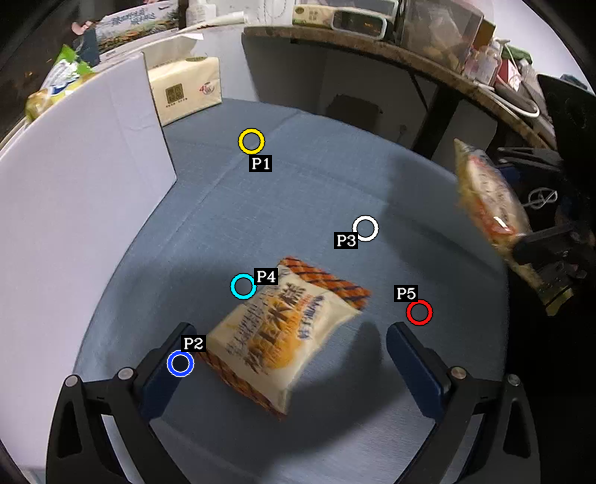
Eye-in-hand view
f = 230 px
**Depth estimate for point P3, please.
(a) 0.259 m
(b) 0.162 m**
b

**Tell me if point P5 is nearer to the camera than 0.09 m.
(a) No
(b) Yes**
a

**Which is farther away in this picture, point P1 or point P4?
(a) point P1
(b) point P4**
a

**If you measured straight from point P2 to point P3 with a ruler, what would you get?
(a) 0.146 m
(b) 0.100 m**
a

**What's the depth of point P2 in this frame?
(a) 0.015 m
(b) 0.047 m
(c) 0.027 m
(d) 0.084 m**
d

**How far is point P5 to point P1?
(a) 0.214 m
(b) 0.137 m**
a

